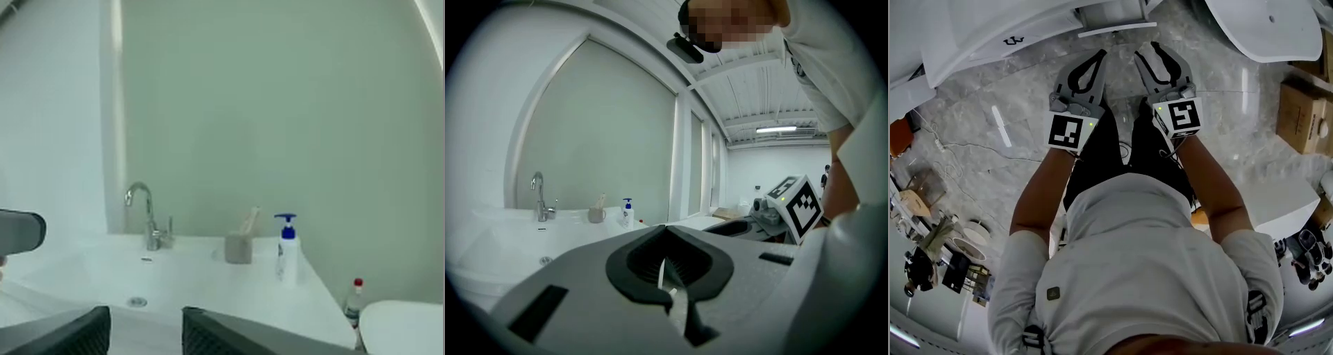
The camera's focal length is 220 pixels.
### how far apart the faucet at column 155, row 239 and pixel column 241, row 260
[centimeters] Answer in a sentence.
The distance is about 32.4 cm.

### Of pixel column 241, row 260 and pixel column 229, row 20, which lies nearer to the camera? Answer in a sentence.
Pixel column 241, row 260 is the nearer one.

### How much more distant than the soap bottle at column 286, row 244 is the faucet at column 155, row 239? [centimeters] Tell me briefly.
Roughly 27.0 cm.

